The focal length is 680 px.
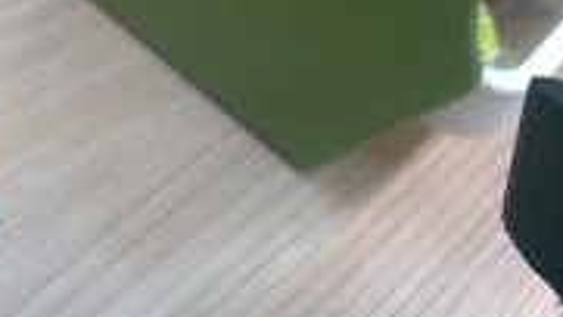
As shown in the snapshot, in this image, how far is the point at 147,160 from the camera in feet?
0.65

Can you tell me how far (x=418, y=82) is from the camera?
15.5 cm

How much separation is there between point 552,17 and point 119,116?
0.408 ft

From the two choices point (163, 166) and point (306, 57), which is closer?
point (306, 57)

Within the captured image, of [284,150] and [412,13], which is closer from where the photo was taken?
[412,13]

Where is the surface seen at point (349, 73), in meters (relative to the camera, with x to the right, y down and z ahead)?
(0.016, -0.021, 0.167)

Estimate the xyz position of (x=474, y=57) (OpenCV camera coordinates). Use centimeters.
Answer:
(3.8, -2.1, 14.2)

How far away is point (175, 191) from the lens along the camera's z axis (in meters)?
0.19

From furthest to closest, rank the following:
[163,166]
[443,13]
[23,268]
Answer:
[163,166], [23,268], [443,13]

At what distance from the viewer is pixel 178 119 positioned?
20.8 cm

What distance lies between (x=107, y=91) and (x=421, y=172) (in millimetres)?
100

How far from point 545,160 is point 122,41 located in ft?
0.53

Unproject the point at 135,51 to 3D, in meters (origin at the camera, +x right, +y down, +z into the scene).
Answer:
(-0.049, -0.036, 0.221)

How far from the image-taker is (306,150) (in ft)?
0.64

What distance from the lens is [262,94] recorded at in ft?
0.64

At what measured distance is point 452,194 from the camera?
0.21 meters

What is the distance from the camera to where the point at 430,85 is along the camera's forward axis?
0.502 ft

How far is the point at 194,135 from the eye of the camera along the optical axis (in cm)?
20.6

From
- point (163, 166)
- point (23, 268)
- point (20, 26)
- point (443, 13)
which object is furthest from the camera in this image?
point (20, 26)

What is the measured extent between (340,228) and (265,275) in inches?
1.06

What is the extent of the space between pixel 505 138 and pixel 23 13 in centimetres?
16.6

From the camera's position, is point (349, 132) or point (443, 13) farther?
point (349, 132)

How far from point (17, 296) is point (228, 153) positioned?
0.240ft
